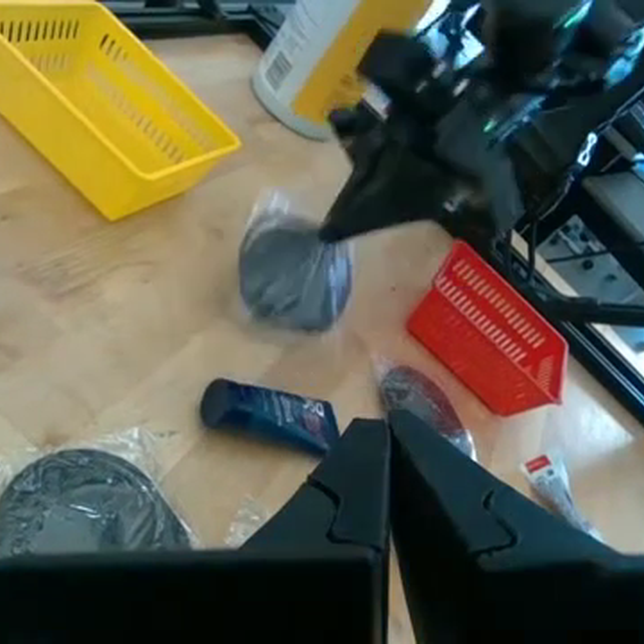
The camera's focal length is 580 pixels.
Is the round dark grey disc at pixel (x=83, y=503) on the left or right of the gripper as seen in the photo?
left
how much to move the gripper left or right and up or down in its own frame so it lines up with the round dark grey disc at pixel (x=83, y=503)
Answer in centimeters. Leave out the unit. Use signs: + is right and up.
[-12.3, -11.0]
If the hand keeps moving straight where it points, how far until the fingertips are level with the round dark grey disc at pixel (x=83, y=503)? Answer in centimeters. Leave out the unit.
12.3
